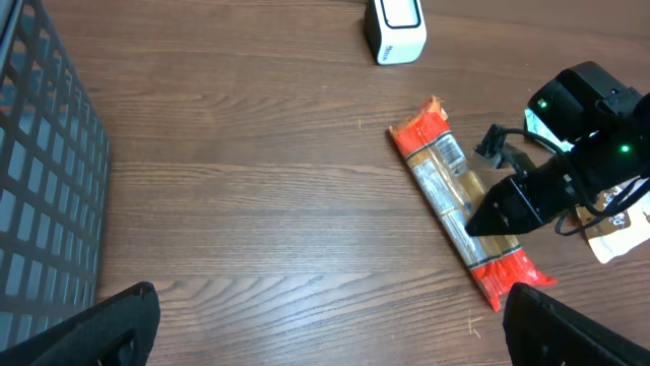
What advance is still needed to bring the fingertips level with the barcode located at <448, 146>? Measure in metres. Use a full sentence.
The axial distance from the jaws to the barcode located at <448, 146> is 0.395m.
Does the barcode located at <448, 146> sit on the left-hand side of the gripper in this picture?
no
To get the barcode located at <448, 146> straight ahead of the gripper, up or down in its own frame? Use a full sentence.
For pointing at the barcode located at <448, 146>, the required vertical shift in gripper coordinates is down.
